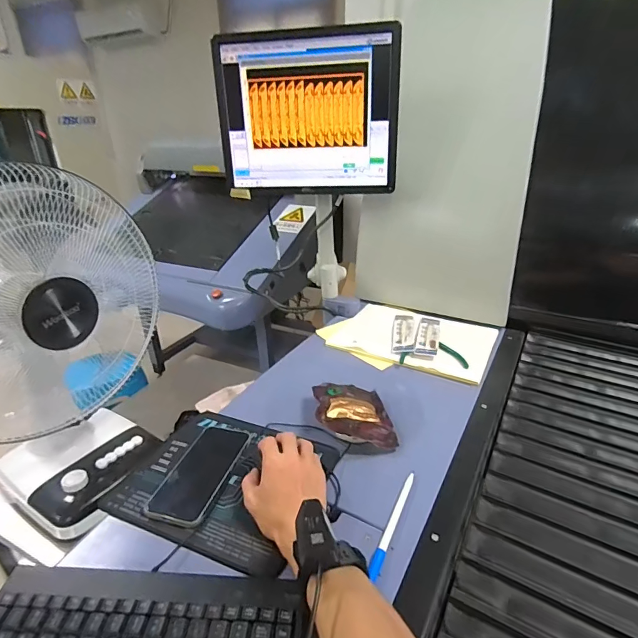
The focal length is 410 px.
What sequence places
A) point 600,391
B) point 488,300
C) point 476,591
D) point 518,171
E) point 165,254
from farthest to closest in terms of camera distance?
point 165,254, point 488,300, point 518,171, point 600,391, point 476,591

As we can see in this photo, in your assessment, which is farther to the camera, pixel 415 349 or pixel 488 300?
pixel 488 300

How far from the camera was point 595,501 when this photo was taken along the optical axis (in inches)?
20.87

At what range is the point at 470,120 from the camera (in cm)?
89.6

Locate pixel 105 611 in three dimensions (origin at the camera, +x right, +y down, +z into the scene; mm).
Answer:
(-194, 266, 375)

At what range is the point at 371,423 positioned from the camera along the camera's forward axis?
622mm

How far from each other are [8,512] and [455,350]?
0.97m

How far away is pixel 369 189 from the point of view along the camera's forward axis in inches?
34.70

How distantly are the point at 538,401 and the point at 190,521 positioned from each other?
57.1 cm

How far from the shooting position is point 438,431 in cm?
62.4

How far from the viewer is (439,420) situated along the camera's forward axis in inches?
25.43

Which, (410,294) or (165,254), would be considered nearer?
(410,294)

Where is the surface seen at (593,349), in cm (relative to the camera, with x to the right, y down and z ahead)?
(55.6, 6.1, 83.4)

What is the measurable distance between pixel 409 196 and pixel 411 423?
0.56 metres

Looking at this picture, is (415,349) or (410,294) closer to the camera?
(415,349)

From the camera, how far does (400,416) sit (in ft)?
2.15

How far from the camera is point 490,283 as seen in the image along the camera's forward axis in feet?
3.01

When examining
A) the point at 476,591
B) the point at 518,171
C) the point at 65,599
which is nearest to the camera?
the point at 65,599

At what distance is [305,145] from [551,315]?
0.63 m

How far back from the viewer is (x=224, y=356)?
2642 mm

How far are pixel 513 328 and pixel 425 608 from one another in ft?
2.16

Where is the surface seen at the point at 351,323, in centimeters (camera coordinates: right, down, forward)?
(7.5, 0.9, 93.9)

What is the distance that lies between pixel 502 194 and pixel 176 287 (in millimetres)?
1137
